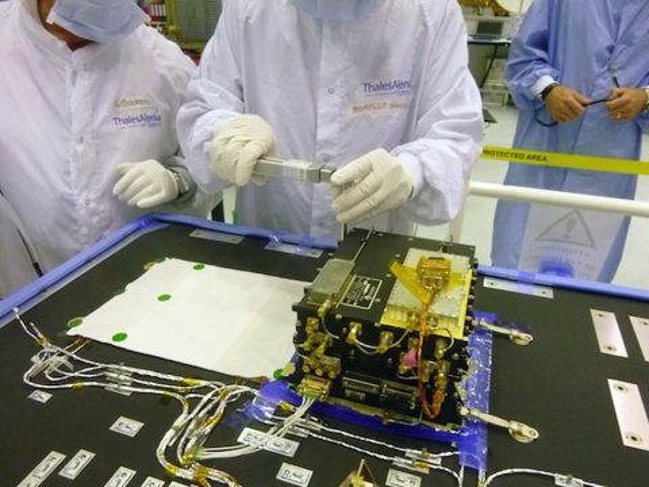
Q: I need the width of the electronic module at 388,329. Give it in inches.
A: 9.6 inches.
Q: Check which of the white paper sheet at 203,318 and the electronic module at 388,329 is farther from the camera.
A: The white paper sheet.
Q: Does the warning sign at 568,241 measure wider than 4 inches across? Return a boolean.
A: True
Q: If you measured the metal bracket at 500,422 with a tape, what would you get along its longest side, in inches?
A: 4.3 inches.
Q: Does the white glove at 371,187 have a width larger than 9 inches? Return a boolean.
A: False
